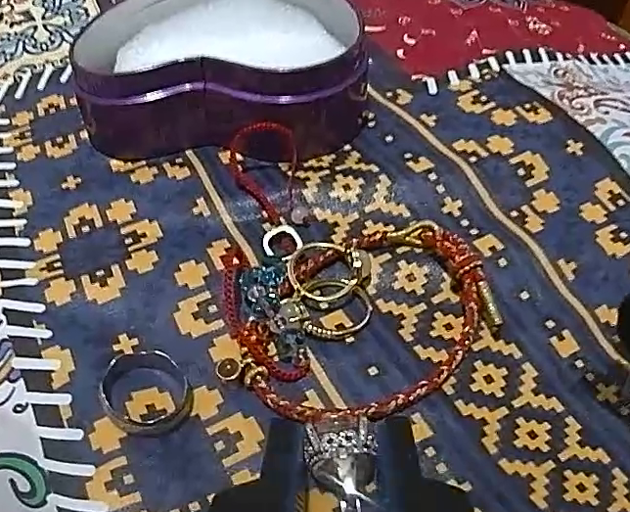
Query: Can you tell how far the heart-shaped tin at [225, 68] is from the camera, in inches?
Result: That's 6.8 inches.
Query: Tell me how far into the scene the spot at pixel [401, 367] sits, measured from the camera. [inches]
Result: I'd say 5.7 inches.
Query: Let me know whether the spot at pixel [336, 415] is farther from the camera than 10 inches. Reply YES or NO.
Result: NO
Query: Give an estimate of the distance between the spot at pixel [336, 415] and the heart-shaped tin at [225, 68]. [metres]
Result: roughly 0.106 metres
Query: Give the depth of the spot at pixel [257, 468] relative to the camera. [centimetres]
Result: That's 12.7 centimetres.
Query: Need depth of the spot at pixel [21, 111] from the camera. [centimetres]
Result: Maybe 21.7 centimetres.
